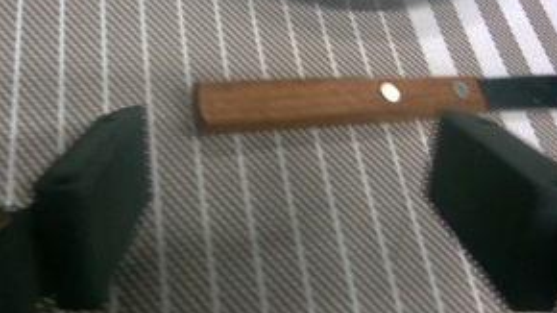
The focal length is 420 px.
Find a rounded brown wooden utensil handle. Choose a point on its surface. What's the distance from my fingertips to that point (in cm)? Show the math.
Where the fingertips would meet: at (287, 148), depth ~ 11.4 cm
Rounded brown wooden utensil handle: at (277, 104), depth ~ 12.2 cm
Ahead = object depth - fingertip depth = 12.2 - 11.4 = 0.8 cm
Right of the fingertips ~ -0.2 cm
Down from the fingertips ~ -1.2 cm
Distance = sqrt(ahead**2 + right**2 + down**2) = sqrt(0.8**2 + (-0.2)**2 + (-1.2)**2) = 1.5 cm
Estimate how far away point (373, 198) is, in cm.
13.0
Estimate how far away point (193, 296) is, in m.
0.109
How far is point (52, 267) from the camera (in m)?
0.066
